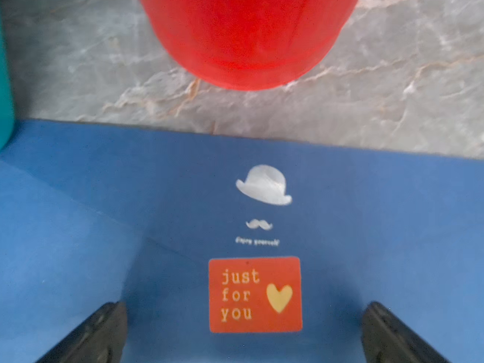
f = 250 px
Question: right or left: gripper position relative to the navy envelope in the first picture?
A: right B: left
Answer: A: right

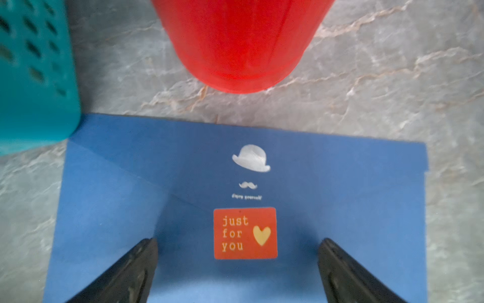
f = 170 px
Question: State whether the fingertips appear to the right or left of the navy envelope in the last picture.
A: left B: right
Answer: B: right

